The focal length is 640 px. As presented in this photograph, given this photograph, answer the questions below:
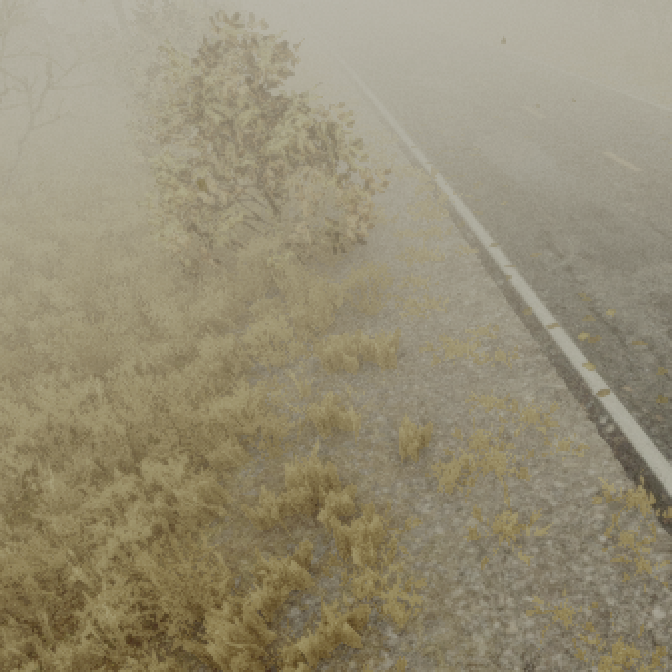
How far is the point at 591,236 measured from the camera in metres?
9.12

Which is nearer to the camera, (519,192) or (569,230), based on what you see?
(569,230)

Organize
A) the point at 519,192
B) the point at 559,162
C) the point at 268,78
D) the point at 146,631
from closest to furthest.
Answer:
the point at 146,631
the point at 268,78
the point at 519,192
the point at 559,162

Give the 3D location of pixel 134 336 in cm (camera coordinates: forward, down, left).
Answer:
(854, 1, 243)

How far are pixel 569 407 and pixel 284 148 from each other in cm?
500

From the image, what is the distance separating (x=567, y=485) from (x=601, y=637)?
144 centimetres

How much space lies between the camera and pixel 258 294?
905cm

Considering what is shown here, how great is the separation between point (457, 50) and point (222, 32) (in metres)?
21.8

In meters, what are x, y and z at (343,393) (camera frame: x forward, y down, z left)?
(6.91, 0.62, -0.12)

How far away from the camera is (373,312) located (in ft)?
27.3

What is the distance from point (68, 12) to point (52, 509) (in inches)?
1279

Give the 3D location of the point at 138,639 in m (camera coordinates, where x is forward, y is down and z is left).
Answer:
(4.92, 2.21, 1.39)

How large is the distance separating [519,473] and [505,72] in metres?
20.1

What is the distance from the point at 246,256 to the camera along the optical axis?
371 inches

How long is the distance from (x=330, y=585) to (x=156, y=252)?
270 inches

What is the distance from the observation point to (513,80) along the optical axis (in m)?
20.5

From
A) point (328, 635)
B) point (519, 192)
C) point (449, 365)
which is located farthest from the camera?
point (519, 192)

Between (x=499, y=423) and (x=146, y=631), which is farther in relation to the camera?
(x=499, y=423)

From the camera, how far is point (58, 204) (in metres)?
13.8

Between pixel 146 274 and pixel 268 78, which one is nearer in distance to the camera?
pixel 268 78

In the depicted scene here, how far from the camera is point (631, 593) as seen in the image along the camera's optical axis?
4.25 m

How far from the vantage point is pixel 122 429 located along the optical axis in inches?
247

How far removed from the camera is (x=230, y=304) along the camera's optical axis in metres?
8.88
